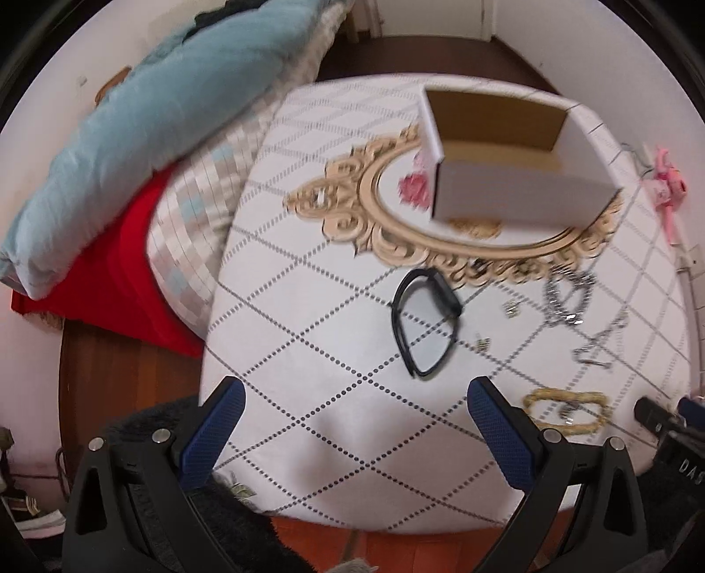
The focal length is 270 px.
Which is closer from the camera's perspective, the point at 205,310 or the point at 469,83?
the point at 205,310

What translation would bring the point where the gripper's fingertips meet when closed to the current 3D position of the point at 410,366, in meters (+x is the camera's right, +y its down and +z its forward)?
(0.040, 0.014, 0.060)

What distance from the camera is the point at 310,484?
17.4 cm

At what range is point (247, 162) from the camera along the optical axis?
0.307 meters

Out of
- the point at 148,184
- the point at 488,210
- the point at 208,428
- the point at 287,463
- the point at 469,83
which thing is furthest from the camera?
the point at 469,83

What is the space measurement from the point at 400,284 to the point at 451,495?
0.173m

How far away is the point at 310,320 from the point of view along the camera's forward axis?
0.712 feet

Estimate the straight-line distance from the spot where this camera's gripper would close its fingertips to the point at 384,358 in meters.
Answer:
0.072

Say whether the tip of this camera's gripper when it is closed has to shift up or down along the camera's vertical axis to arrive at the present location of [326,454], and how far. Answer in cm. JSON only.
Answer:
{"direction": "down", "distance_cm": 8.3}

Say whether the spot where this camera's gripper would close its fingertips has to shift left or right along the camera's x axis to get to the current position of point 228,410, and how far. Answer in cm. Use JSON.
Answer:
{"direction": "left", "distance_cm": 4.8}

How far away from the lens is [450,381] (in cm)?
18.5

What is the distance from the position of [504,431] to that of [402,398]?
11.8 cm

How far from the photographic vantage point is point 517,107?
193 mm

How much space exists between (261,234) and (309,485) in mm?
232

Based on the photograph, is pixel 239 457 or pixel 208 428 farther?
pixel 239 457

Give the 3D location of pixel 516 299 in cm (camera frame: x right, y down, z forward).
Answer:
(13.2, 0.0, 19.4)

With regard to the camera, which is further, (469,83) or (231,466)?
(469,83)

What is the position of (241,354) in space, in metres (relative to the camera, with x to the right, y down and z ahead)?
(-0.098, 0.048, 0.217)

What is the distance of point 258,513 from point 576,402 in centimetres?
28.5

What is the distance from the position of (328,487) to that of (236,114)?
1.553ft

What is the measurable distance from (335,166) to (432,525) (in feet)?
1.144

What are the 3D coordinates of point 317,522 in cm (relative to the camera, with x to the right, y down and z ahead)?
(-3.0, 17.9, 16.2)

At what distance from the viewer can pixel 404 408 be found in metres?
0.184

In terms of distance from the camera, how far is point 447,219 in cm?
22.6

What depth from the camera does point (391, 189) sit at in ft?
0.807

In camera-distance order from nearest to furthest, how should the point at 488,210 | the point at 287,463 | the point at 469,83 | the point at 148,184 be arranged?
the point at 287,463 → the point at 488,210 → the point at 148,184 → the point at 469,83

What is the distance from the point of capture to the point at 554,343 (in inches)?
6.97
